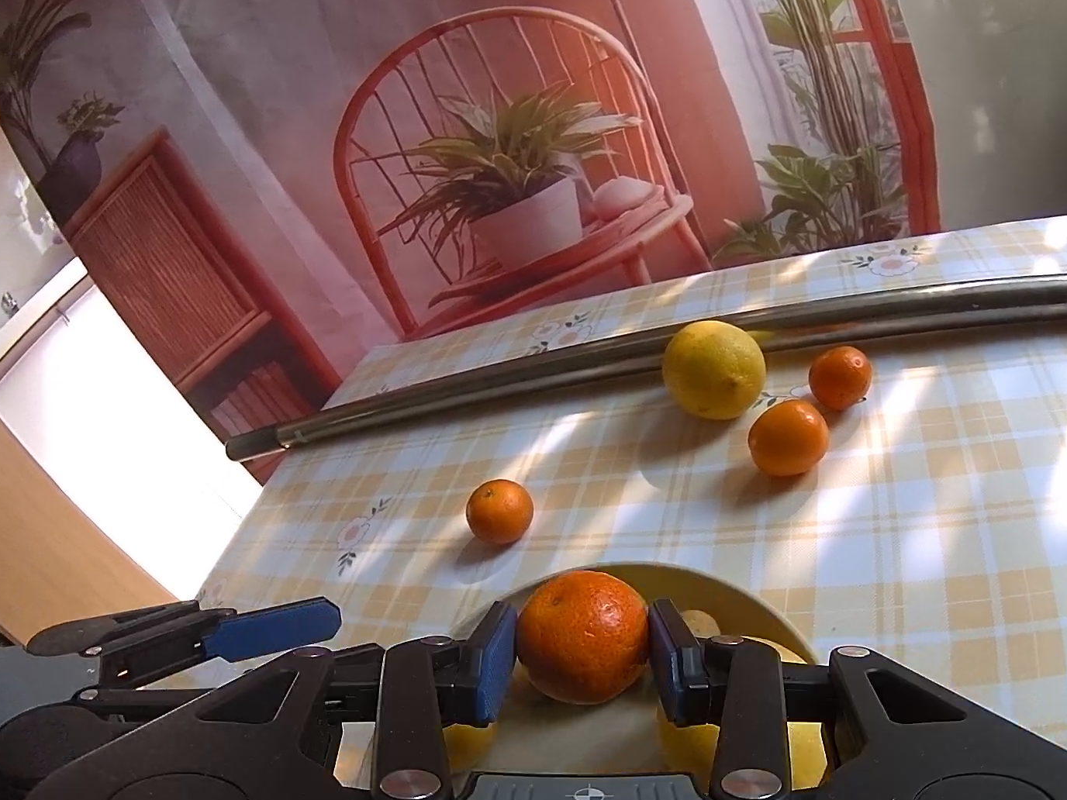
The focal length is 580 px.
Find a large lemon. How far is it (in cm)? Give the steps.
Location: (714, 369)
Endpoints: (665, 351), (760, 389)
Size in pixels = √((760 - 665)² + (389 - 351)²) = 102 px
Actual size ≈ 5.6 cm
Depth = focal length · actual size / size in pixels = 580 · 5.6 / 102 = 31.8 cm
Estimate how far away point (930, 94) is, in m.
0.893
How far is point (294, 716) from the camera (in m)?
0.067
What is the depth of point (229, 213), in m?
0.548
